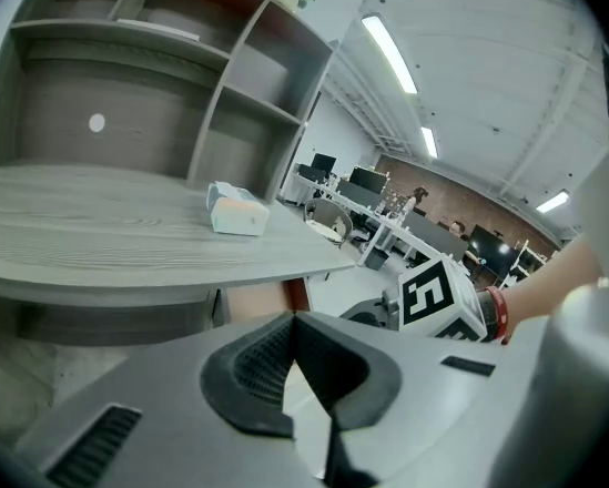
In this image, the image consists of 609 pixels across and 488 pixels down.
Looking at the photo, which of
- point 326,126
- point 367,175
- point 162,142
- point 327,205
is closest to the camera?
point 162,142

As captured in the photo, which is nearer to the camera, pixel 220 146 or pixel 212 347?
pixel 212 347

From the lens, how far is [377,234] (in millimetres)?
2173

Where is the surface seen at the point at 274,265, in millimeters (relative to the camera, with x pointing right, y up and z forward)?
(-43, -32, 241)

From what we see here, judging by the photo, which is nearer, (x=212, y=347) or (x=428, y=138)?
(x=212, y=347)

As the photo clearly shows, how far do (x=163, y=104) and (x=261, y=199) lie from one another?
1.336 feet

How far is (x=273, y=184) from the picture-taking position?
518 mm

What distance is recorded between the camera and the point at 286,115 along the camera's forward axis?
38.2 cm

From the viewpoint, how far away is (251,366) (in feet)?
0.22

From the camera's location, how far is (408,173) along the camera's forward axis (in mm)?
4198

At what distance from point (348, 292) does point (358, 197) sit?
4.644 ft

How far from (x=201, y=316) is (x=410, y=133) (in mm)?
4715

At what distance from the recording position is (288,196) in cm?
377.7

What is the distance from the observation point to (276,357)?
8.7cm

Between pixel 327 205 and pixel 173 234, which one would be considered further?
pixel 327 205

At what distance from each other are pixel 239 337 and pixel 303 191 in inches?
158.83

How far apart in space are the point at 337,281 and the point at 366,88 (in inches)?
123.52

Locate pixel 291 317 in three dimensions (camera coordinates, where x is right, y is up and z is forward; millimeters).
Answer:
(-8, -47, 101)

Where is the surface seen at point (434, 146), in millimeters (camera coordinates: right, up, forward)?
(2632, 1865, 2612)

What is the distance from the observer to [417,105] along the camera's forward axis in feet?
6.78

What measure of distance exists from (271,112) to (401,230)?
2.02 meters

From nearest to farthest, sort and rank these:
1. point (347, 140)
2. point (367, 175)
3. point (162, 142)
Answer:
point (162, 142) → point (367, 175) → point (347, 140)

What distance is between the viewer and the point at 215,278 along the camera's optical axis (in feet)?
0.55
